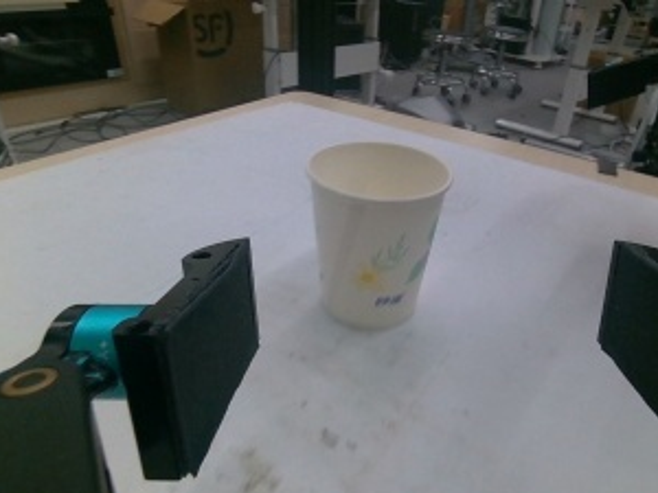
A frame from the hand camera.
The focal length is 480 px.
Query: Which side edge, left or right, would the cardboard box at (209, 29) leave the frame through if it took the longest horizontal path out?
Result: Right.
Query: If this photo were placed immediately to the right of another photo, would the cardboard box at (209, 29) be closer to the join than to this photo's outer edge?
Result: Yes.
